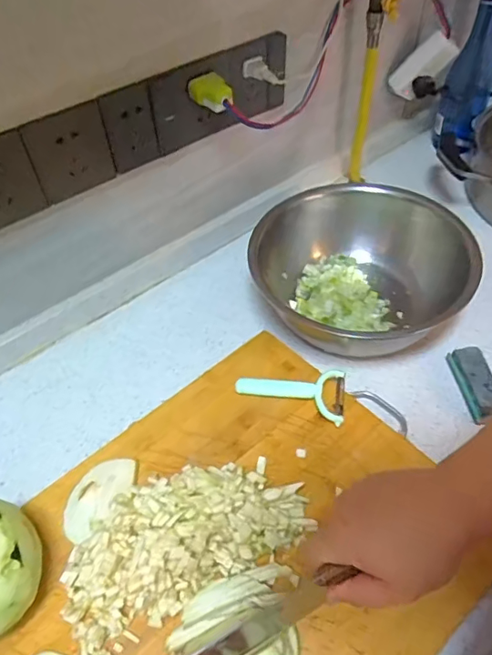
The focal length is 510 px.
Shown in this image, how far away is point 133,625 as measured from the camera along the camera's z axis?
1.419ft

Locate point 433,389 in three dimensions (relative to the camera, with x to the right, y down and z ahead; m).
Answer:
(0.219, 0.073, 0.595)

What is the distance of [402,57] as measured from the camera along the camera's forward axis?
2.753ft

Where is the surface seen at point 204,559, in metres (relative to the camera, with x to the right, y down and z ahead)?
(-0.036, 0.204, 0.444)

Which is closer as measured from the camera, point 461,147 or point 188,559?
point 188,559

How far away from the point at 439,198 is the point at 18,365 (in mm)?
694

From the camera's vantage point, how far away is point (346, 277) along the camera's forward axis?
696 mm

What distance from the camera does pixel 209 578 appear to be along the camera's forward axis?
453 millimetres

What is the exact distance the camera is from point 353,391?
0.59 metres

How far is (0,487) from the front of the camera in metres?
0.55

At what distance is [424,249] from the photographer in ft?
2.24

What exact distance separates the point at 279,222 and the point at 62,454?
0.40 meters

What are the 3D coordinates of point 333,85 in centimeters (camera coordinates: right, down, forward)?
(13.3, -36.5, 77.5)

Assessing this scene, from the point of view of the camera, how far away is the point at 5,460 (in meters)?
0.57

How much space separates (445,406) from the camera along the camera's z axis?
0.58 m

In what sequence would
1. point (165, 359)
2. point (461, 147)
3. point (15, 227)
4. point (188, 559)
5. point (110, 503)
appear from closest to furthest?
point (188, 559), point (110, 503), point (15, 227), point (165, 359), point (461, 147)

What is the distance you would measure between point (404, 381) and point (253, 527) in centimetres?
26.0

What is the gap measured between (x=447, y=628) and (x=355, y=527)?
0.17 m

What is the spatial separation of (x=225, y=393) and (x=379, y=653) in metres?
0.29

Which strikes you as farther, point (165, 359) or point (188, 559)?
point (165, 359)

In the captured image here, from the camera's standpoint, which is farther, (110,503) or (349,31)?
(349,31)

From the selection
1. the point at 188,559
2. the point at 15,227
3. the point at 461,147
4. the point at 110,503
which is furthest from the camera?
the point at 461,147

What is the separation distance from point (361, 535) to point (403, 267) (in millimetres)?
455
